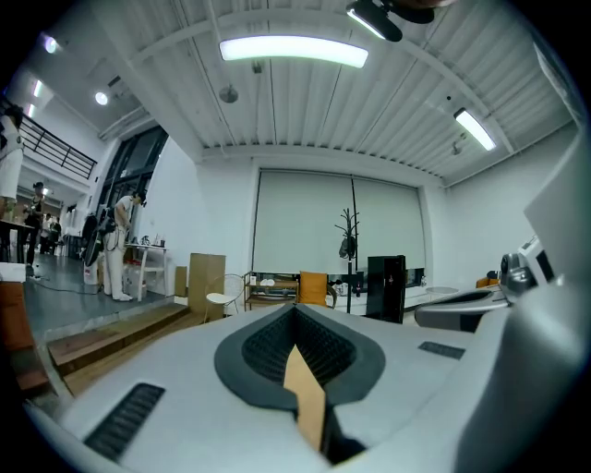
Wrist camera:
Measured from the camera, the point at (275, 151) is 7.0 ft away.
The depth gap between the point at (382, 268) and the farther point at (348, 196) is 2.4 ft.
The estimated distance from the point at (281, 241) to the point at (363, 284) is 5.1 ft.
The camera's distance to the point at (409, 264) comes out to 7.5 ft.
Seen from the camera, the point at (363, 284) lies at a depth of 7.0 ft.
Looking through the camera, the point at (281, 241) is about 7.2 ft away.
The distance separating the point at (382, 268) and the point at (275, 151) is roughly 8.0 ft.
